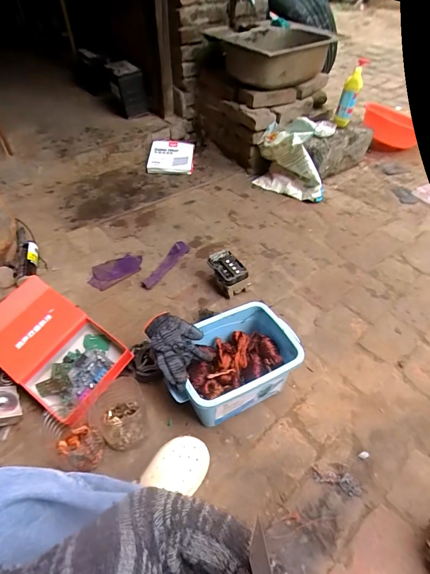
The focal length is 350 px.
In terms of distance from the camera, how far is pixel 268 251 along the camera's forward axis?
1187 millimetres

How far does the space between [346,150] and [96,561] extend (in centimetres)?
151.9

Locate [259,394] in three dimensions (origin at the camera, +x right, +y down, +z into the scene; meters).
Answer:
(0.097, 0.235, 0.769)

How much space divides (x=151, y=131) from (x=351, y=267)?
103.6cm

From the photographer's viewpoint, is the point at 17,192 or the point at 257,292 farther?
the point at 17,192

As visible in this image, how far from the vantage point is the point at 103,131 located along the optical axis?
5.022 feet

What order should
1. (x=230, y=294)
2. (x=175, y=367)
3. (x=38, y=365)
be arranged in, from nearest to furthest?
(x=175, y=367) < (x=38, y=365) < (x=230, y=294)

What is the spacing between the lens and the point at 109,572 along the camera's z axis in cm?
14.8

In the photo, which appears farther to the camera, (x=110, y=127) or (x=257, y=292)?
(x=110, y=127)

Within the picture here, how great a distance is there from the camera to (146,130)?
153.9cm

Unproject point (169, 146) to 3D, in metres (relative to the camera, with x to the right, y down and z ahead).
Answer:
(-0.202, -0.620, 1.546)

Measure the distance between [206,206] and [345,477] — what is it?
1.003 m

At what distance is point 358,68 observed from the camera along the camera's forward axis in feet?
4.124

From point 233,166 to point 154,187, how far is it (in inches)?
13.73

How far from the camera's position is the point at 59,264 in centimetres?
116.4

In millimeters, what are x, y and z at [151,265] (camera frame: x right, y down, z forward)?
(-210, -70, 1153)

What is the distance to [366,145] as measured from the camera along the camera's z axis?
1438 mm

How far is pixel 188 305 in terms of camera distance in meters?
1.042

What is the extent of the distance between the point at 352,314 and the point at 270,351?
0.335 metres

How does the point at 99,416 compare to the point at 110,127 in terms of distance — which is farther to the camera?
the point at 110,127

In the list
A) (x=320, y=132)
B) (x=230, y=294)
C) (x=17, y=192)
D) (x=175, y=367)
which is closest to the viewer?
(x=175, y=367)

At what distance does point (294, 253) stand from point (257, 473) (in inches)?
27.07

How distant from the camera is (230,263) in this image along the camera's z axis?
3.399 feet
